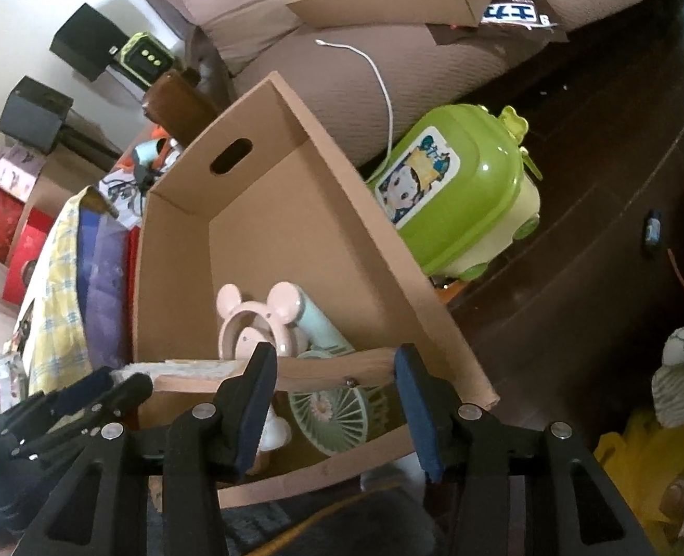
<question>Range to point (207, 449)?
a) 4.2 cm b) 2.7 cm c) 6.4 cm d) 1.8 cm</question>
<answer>c)</answer>
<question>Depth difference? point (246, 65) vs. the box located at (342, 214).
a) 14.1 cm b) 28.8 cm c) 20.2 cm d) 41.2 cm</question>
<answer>b)</answer>
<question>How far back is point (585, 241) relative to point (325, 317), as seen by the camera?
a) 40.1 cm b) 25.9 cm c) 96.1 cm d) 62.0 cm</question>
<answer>b)</answer>
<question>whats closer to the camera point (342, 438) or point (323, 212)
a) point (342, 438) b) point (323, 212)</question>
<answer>a)</answer>
